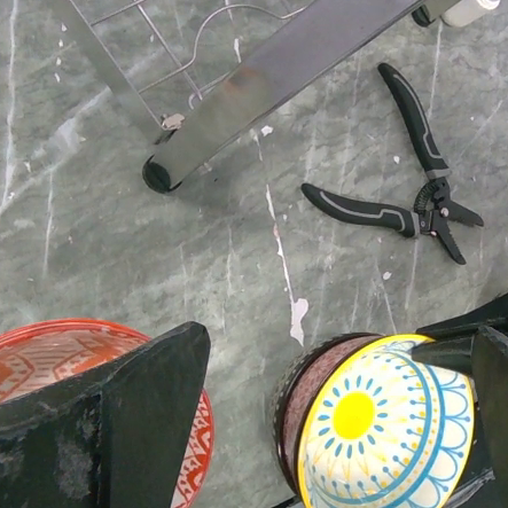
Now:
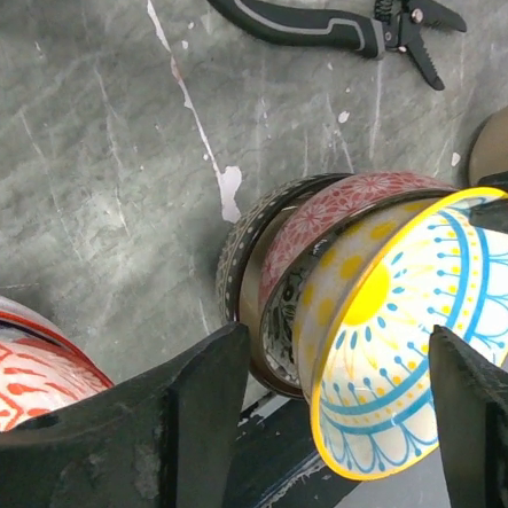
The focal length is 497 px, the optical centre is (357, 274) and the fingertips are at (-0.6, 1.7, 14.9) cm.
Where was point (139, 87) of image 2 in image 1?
[252, 239]
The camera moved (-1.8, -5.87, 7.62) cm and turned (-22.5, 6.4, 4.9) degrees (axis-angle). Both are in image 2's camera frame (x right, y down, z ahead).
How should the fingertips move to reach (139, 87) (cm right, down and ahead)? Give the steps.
In image 1: (252, 239)
Lens distortion: small
Corrected for the turn = (252, 239) rotated by (22.5, -6.4, -4.9) degrees = (164, 35)
Shift in y = 35 - 87 = -52 px
Pixels from centre = 35 - 274 = -239 px
Depth = (focal length · move down - pixels from centre · move ahead) / shift = (497 · (-5.87) - (-239) · 7.62) / (-52) = (-2917.39 - (-1821.18)) / (-52) = -1096.21 / (-52) = 21.1 cm
Right of the camera ≈ -9.4 cm
Down from the camera ≈ -8.1 cm
From the fingertips = (right, down, depth) - fingertips = (-9.4, -8.1, 21.1) - (-0.6, 1.7, 14.9) = (-8.8, -9.8, 6.2) cm
Would closing now pinch that exact spot? no
